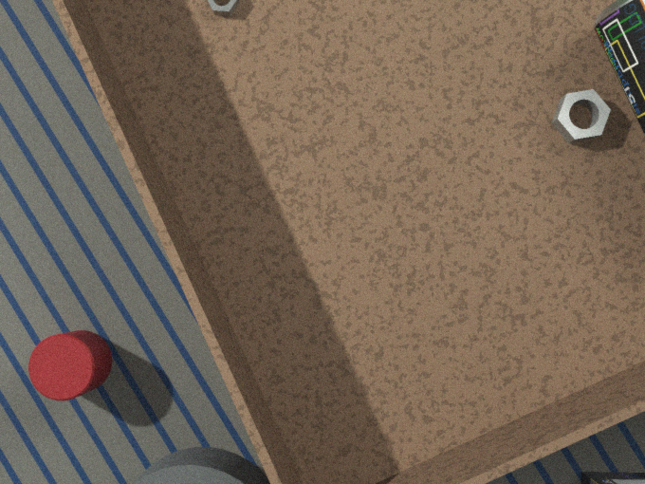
What distance separates the cylinder at x=69, y=364 from the camera, in centimetres?
45.4 centimeters
What is the distance between the camera and the surface at x=191, y=78, in centimetres?
49.5 centimeters
Report the depth value at the surface at x=218, y=310. Use centimetres.
46.6 centimeters
what is distance of the surface at x=196, y=64 to the camera
Use centimetres.
49.6 centimeters
